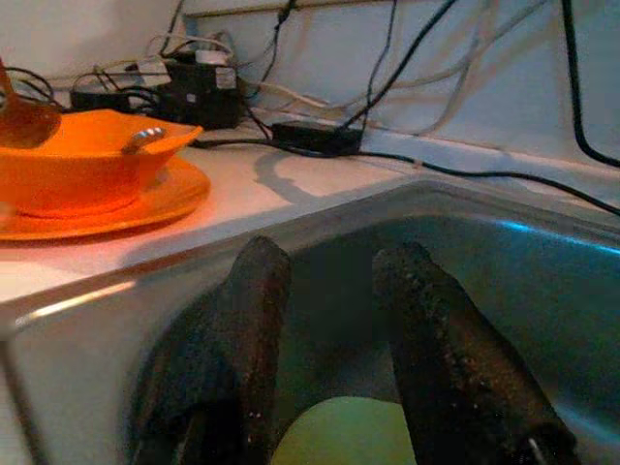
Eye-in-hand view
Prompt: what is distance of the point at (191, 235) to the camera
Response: I'd estimate 28.0 centimetres.

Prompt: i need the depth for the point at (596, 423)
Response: The point at (596, 423) sits about 30.8 centimetres away.

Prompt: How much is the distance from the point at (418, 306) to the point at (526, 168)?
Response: Somewhere around 39.3 centimetres.

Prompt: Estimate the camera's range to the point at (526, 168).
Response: It's roughly 40.0 centimetres from the lens.

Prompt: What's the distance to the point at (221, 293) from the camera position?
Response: Approximately 7.6 centimetres.

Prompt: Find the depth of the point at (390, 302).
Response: Estimated at 8.9 centimetres.

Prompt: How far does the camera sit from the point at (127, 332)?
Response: Around 18.0 centimetres.

